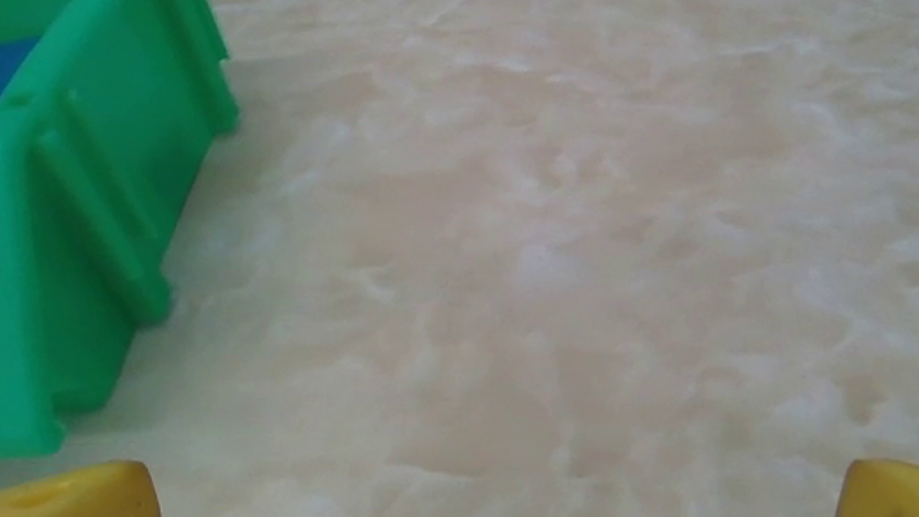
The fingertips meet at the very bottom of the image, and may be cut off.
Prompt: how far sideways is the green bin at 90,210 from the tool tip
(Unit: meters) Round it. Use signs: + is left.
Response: 0.10

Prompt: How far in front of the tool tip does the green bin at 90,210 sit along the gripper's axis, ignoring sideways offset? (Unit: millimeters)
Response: 82

